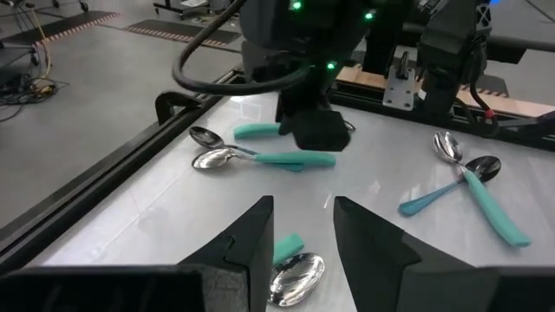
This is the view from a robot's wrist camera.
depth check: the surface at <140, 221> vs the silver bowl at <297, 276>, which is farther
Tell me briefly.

The surface at <140, 221>.

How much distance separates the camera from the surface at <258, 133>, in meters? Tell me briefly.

Somewhere near 0.427m.

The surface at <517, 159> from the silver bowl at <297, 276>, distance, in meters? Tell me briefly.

About 0.382m.

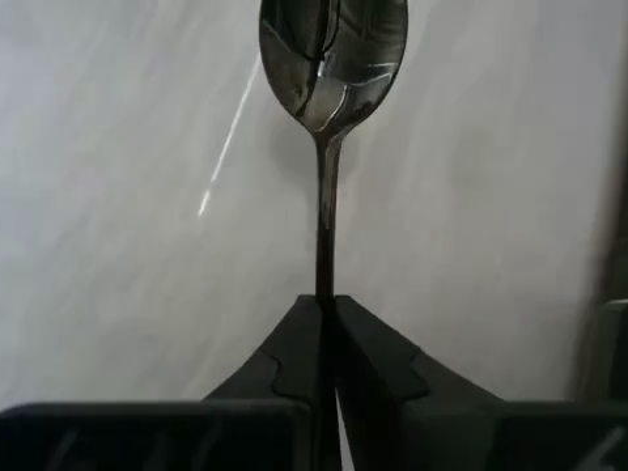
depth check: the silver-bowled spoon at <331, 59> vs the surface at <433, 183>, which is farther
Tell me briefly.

The surface at <433, 183>.

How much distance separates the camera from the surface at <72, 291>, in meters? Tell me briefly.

Somewhere near 0.128m.

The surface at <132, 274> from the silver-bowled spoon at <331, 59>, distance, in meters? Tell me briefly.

About 0.088m.

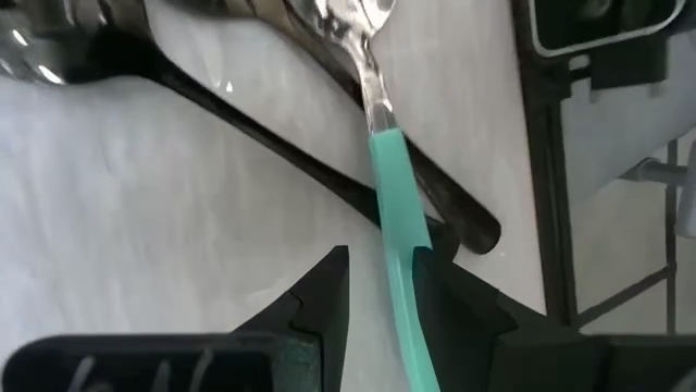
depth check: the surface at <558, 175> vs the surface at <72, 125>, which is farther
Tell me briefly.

The surface at <558, 175>.

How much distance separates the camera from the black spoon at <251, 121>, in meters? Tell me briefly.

Somewhere near 0.103m.

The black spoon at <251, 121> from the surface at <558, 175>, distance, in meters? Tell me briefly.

About 0.132m.

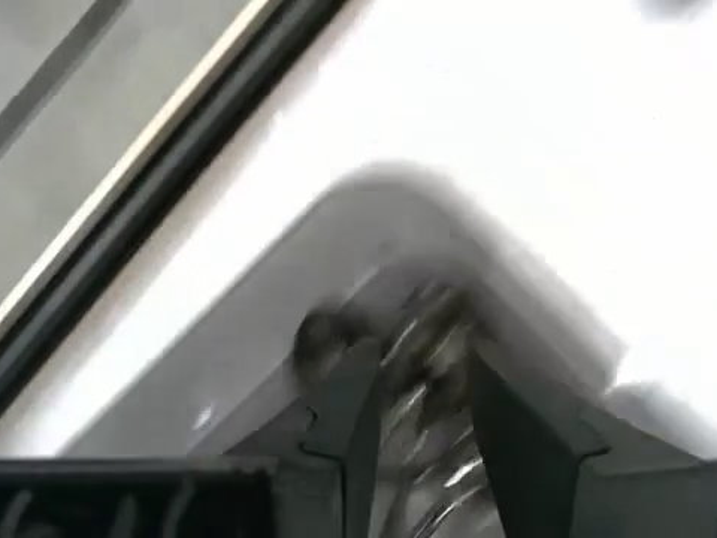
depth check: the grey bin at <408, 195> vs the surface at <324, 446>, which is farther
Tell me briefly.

The grey bin at <408, 195>.

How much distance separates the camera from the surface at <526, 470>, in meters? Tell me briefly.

Somewhere near 0.072m.

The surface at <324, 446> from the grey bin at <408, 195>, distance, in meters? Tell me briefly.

About 0.166m.

